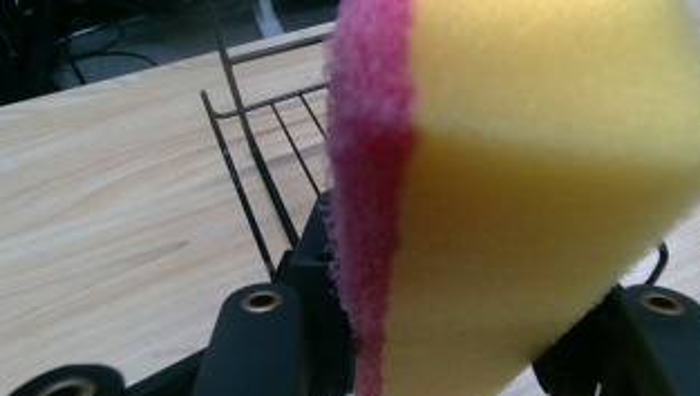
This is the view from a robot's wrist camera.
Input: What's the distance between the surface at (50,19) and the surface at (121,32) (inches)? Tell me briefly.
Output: I get 8.0 inches.
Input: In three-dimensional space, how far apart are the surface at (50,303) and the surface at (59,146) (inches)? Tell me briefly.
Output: Estimated: 4.7 inches.
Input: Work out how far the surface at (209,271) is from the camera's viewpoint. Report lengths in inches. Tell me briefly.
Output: Its depth is about 9.9 inches.
